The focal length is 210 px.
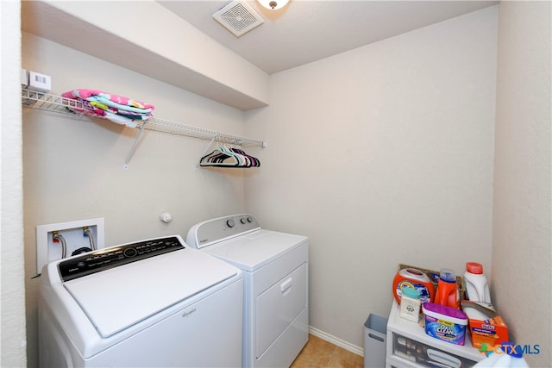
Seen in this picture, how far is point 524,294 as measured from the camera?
875 millimetres

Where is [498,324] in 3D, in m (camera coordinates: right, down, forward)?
(1.04, 0.66, 1.00)

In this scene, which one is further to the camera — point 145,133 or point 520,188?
point 145,133

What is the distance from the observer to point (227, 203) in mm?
2254

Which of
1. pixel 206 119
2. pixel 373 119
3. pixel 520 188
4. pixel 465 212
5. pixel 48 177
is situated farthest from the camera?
pixel 206 119

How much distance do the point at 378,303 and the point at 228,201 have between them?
164 centimetres

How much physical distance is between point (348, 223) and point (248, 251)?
0.88 metres

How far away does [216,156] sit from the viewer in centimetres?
186

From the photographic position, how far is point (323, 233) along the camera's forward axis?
1.96m

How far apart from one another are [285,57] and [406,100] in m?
1.08

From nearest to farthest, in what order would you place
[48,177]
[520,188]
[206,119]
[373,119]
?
[520,188] → [48,177] → [373,119] → [206,119]

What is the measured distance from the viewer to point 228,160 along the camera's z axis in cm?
212

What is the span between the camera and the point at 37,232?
44.3 inches

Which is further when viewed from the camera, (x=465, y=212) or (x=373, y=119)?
(x=373, y=119)

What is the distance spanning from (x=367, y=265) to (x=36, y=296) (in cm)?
213

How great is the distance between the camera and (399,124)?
5.26ft

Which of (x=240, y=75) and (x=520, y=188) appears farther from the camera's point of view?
(x=240, y=75)

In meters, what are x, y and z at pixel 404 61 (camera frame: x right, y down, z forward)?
(0.96, -0.91, 1.59)

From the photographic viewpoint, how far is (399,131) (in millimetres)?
1605

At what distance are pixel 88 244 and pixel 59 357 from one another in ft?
2.25

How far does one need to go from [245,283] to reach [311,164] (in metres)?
1.19

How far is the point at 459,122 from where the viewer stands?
4.63ft

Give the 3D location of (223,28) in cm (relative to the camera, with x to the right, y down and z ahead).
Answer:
(-38, -113, 154)
